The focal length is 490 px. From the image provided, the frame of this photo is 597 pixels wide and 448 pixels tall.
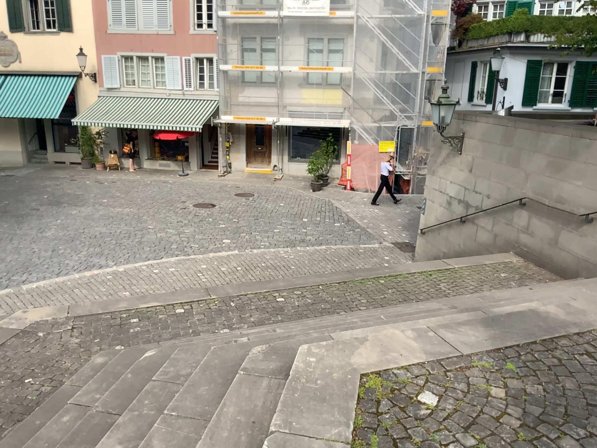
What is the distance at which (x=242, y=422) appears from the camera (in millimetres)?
2309

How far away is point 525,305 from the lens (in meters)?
3.38

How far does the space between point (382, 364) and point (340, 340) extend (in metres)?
0.30

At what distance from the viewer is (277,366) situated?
274 cm

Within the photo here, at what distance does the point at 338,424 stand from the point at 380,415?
0.22 meters

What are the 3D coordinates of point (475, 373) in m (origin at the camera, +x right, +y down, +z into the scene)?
(0.94, 0.77, 2.54)

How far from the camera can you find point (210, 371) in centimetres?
299

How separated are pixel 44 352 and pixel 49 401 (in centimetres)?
132

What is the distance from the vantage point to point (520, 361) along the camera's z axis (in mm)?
2654

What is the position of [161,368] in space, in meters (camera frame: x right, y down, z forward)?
(-0.89, 0.97, 3.31)

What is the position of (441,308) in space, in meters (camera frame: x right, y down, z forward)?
(1.03, 0.59, 3.44)

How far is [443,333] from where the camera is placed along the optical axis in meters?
2.90

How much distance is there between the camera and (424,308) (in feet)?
11.6

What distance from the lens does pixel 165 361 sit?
340cm

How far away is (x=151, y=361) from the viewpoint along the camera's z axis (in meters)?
3.52
